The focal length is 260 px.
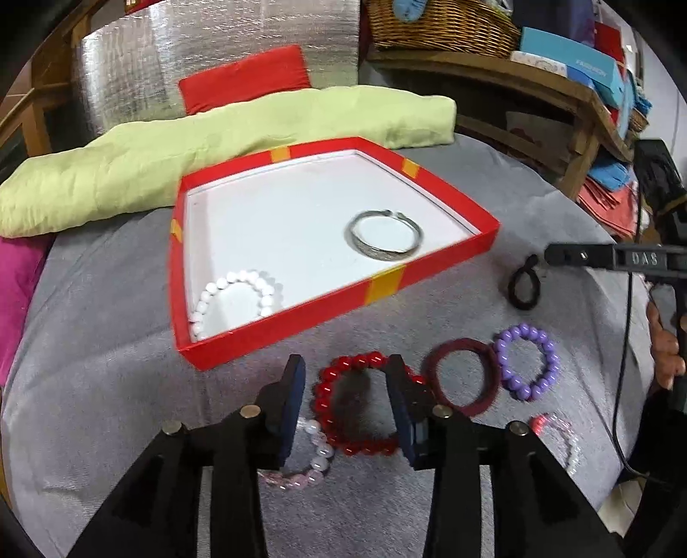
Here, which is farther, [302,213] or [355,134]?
[355,134]

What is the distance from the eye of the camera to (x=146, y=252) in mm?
227

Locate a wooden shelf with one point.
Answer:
[536, 86]

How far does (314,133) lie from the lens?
1.127ft

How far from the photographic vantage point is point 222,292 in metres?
0.184

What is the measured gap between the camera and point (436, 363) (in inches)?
5.85

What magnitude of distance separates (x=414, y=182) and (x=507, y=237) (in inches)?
4.90

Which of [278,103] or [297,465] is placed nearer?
[297,465]

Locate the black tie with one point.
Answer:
(523,287)

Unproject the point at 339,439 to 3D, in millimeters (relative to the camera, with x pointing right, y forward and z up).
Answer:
(-2, 120, -74)

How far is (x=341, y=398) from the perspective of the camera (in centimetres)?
13.7

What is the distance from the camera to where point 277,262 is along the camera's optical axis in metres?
0.204

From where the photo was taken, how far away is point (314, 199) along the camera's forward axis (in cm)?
26.4

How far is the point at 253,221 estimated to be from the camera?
24.2 centimetres

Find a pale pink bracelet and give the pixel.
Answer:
(300,468)

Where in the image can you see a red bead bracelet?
(356,406)

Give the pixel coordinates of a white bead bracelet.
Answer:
[234, 295]

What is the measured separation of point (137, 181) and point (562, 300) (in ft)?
1.570

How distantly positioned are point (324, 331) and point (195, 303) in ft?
0.331

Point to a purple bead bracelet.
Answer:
[526, 360]

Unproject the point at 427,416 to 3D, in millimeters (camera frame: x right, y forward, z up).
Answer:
(27, 75, -39)

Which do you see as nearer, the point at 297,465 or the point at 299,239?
the point at 297,465

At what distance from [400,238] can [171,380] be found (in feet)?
0.689
